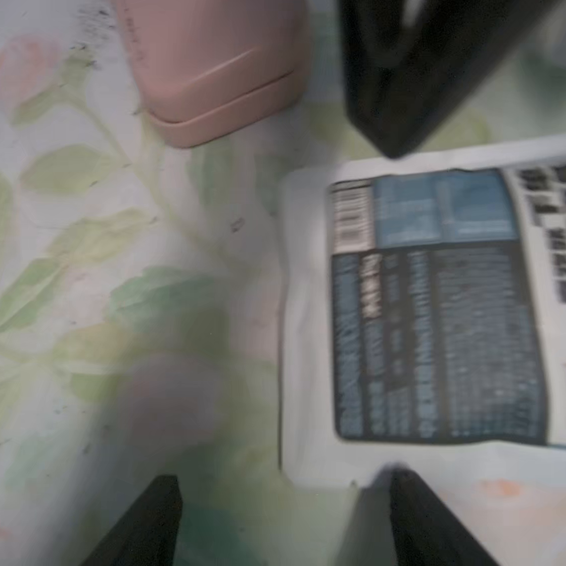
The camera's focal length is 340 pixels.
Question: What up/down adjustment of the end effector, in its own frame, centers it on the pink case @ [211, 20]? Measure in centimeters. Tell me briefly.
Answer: It's 11.2 cm up.

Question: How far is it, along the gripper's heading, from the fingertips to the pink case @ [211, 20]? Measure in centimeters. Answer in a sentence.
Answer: To be level with the pink case @ [211, 20], the gripper must still advance 8.2 cm.

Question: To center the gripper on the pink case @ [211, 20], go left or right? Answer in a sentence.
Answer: Relative to my fingers, the pink case @ [211, 20] is on my left.

